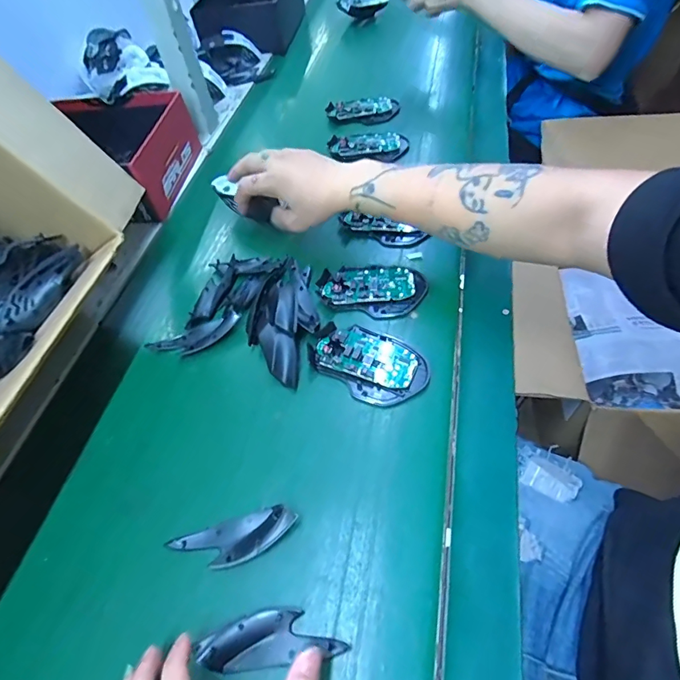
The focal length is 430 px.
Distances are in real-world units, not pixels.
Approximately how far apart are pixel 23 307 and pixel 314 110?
2.530 feet

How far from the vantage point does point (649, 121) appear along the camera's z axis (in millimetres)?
720

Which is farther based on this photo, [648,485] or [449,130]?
[449,130]

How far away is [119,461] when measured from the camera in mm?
388

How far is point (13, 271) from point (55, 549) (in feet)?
0.83

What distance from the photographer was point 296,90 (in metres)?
0.93

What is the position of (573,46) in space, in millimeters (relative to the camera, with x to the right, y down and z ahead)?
(342, -430, 637)

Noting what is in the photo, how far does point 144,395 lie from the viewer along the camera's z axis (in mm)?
426

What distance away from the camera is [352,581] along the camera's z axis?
32.2cm

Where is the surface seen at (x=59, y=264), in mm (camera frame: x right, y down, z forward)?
(-261, -70, 405)

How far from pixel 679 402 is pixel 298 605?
642 millimetres

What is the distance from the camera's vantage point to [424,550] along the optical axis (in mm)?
334

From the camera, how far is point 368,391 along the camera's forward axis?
40.9 centimetres

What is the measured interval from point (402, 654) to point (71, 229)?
452 millimetres

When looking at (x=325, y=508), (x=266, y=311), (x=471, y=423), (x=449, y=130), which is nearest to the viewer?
(x=325, y=508)

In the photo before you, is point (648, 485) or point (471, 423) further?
point (648, 485)

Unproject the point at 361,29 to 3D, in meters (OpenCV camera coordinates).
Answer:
(0.045, -0.648, 0.907)

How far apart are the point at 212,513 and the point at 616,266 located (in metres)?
0.36

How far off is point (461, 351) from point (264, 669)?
0.31 meters

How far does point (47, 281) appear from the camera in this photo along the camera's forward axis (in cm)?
39.4

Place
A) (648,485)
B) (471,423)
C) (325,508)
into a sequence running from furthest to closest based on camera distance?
(648,485)
(471,423)
(325,508)

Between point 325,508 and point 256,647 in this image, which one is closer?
point 256,647

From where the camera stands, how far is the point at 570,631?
38.5cm
